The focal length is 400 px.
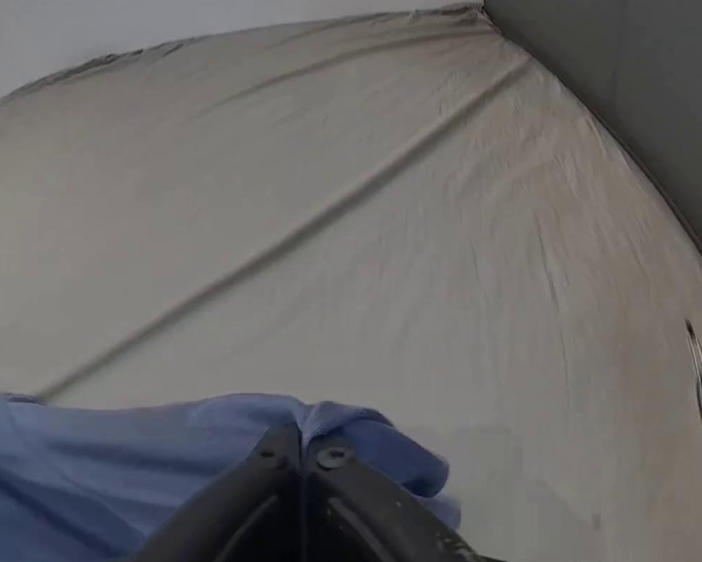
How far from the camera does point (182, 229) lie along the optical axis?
462mm

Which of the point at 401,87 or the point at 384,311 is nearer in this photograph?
the point at 384,311

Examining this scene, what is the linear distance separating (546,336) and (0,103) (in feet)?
6.183

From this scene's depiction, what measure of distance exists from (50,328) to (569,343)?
53.6 cm

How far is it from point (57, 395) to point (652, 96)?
775 mm

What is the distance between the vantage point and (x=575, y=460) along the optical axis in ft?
0.858

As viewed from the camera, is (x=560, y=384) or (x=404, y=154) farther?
(x=404, y=154)

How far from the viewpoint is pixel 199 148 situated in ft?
1.931

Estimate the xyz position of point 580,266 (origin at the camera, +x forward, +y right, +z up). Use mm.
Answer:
(378, 238, 12)

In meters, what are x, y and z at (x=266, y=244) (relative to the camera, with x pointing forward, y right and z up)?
(0.434, -0.093, 0.039)

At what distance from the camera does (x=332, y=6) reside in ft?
3.422

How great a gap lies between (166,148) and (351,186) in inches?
13.58

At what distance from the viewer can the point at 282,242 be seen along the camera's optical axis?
1.421 ft

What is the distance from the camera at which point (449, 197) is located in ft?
1.512

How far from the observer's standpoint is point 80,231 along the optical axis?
48.0 centimetres

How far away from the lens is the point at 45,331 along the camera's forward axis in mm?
371

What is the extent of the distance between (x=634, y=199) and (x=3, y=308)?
835mm

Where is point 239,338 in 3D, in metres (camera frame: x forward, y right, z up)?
(0.358, -0.101, -0.054)

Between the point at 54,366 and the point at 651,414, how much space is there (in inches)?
22.36

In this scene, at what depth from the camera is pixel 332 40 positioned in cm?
89.6

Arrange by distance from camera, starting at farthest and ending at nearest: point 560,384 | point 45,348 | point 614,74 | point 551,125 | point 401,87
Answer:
point 401,87
point 551,125
point 614,74
point 45,348
point 560,384

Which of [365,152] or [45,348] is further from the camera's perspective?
[365,152]

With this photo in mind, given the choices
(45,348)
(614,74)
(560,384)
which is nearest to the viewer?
(560,384)
